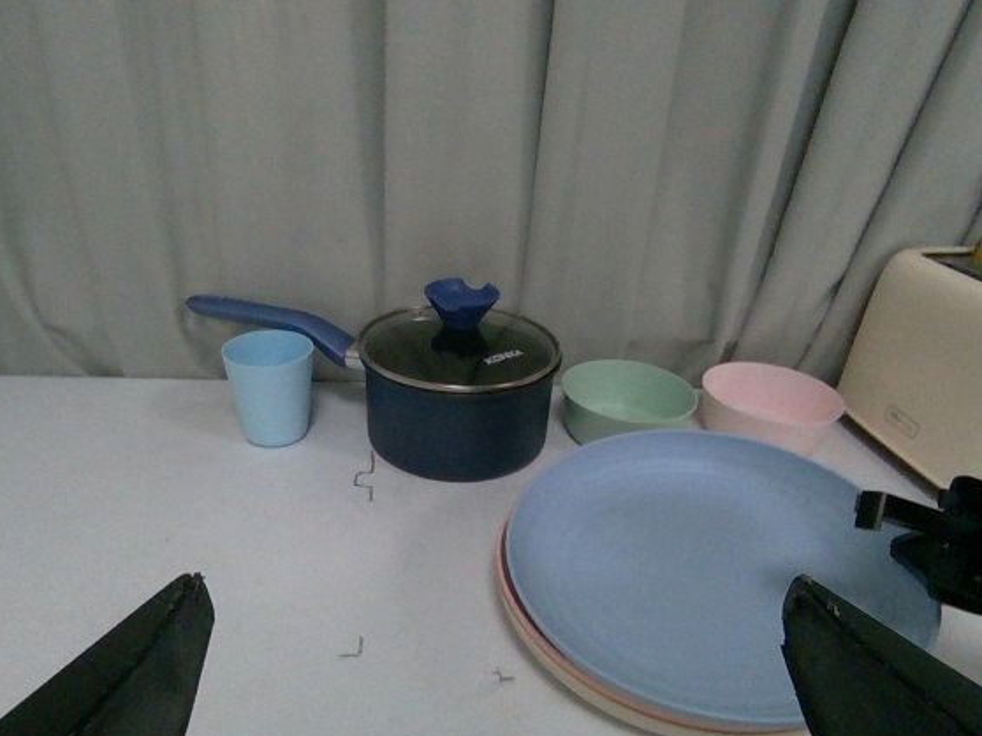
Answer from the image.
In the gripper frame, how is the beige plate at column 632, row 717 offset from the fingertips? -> 10.2 cm right, 23.8 cm down and 16.1 cm forward
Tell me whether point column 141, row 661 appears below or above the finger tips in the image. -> below
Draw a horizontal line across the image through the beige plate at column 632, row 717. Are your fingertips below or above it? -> above
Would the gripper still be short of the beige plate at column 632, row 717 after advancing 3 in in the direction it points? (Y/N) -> Y
